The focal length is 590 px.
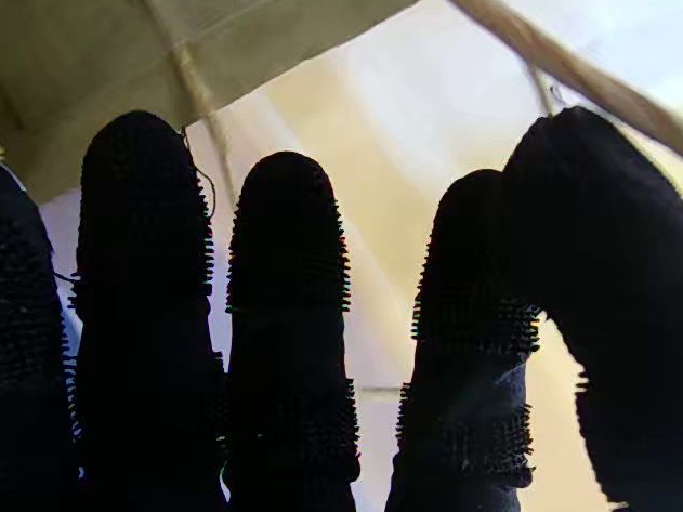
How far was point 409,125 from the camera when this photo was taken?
1.002 feet

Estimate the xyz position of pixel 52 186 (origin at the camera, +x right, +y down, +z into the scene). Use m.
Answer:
(-0.124, -0.030, 0.247)

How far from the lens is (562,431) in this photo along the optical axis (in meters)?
0.30

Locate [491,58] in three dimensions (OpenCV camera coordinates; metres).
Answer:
(0.078, -0.102, 0.327)

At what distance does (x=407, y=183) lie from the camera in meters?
0.30

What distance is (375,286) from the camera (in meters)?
0.28

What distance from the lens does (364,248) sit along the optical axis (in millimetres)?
284

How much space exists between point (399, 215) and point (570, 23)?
6.01 inches

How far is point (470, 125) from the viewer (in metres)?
0.32

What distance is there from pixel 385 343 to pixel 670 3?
0.26 meters

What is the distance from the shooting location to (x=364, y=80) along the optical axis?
0.30 meters

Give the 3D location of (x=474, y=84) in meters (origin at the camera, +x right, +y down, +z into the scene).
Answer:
(0.068, -0.088, 0.321)

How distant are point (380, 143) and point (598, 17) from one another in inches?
6.00

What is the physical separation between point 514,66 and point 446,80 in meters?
0.04

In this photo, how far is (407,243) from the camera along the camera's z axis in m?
0.29

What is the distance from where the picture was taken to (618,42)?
1.144 feet

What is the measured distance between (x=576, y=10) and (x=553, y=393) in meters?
0.21
